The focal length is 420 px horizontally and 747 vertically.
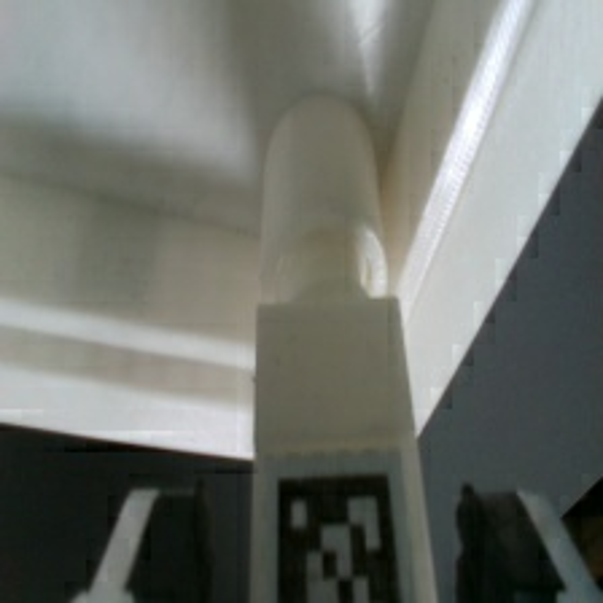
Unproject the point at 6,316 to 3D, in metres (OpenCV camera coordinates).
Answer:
(-0.084, 0.003, 0.119)

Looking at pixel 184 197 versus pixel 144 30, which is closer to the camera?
pixel 144 30

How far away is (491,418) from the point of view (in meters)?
0.21

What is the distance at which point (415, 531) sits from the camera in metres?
0.08

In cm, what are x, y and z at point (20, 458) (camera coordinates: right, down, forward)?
(-14.2, 4.5, 21.2)

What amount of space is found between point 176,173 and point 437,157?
77mm

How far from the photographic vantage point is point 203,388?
0.14 m

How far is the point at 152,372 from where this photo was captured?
0.434ft

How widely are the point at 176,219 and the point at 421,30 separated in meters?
0.08

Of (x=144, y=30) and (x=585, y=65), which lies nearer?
(x=585, y=65)

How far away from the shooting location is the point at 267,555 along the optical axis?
7.2 centimetres

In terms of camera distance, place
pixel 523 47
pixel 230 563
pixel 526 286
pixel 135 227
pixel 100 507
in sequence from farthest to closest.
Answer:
pixel 230 563 → pixel 100 507 → pixel 526 286 → pixel 135 227 → pixel 523 47

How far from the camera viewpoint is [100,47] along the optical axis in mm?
111

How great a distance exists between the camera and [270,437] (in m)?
0.08

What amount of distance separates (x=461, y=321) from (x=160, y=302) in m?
0.09

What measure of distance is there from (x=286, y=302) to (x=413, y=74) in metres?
0.05

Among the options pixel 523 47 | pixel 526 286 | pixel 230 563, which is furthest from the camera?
pixel 230 563

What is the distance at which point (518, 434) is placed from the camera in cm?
22.2

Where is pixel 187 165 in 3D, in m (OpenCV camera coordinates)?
(-0.036, -0.022, 0.129)

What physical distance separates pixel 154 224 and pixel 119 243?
1.1 cm

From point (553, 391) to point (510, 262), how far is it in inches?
4.59

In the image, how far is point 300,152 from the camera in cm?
11.4

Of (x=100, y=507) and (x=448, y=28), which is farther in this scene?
(x=100, y=507)
